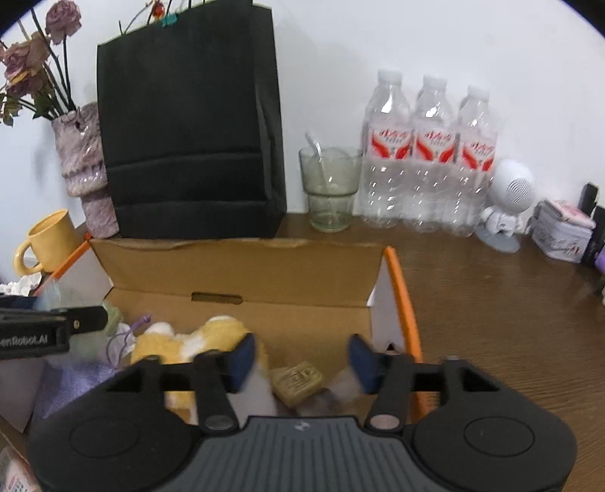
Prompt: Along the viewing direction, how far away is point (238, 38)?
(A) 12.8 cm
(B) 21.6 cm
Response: B

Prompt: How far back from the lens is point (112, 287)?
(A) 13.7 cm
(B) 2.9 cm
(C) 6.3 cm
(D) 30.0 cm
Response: D

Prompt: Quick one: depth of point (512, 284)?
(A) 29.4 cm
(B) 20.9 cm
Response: A

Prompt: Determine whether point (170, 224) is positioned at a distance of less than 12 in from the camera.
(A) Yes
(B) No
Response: B

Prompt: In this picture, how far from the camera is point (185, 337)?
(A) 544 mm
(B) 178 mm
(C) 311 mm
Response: B

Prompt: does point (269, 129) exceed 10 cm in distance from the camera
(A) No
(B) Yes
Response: B

